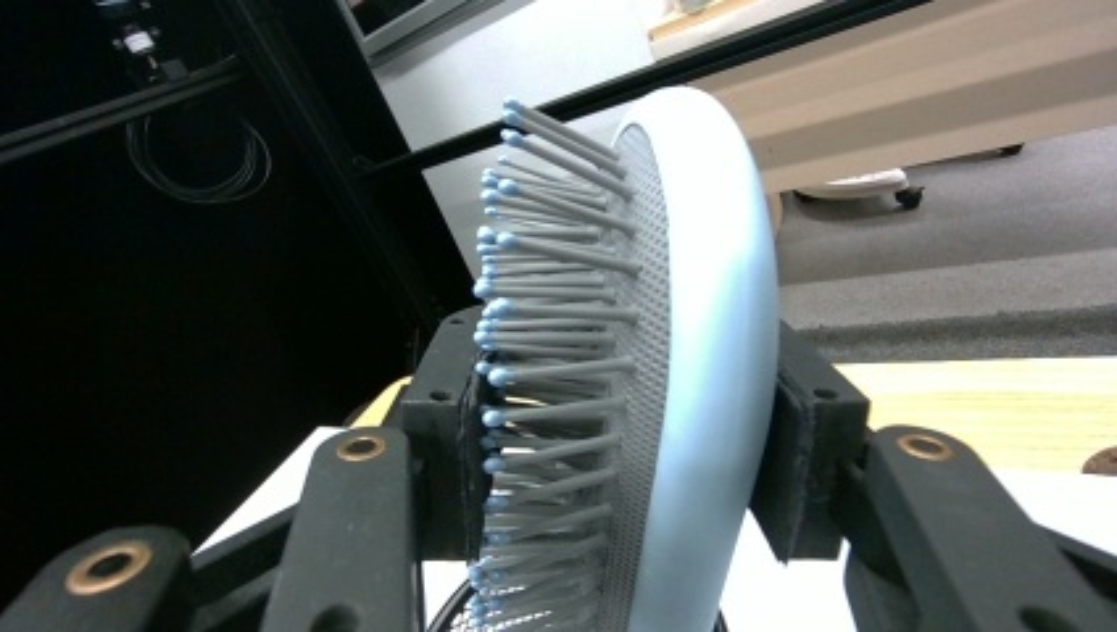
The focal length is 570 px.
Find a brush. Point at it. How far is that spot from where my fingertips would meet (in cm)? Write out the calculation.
Where the fingertips would meet: at (602, 349), depth: about 11.2 cm
Brush: at (625, 335), depth: about 8.3 cm
Ahead = object depth - fingertip depth = 8.3 - 11.2 = -2.9 cm
Right of the fingertips: about 0.1 cm
Down from the fingertips: about -0.4 cm
Straight-line distance = sqrt(ahead^2 + right^2 + down^2) = sqrt((-2.9)^2 + 0.1^2 + (-0.4)^2) = 2.9 cm
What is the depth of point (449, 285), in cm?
151.0
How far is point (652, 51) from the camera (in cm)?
117.1
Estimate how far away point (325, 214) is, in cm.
142.1
